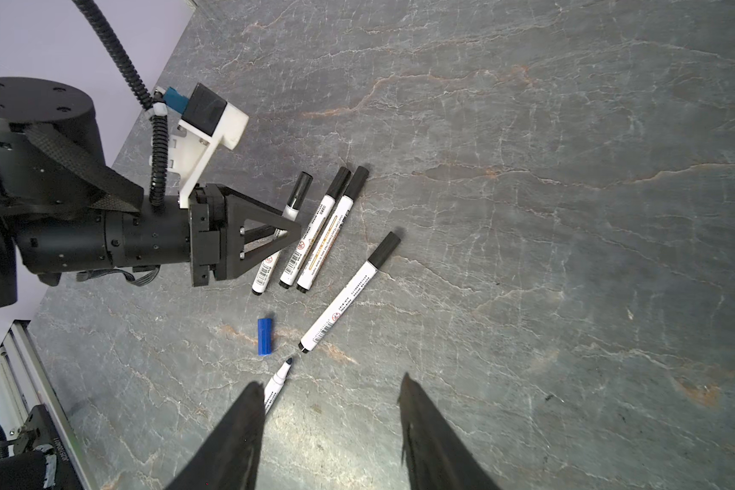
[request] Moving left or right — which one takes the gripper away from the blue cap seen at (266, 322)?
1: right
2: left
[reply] 1
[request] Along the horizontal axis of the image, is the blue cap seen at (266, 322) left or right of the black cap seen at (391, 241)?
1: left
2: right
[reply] 1
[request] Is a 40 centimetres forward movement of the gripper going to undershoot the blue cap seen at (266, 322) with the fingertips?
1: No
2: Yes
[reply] 1
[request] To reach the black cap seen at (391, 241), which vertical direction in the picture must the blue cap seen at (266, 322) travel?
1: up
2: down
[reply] 1
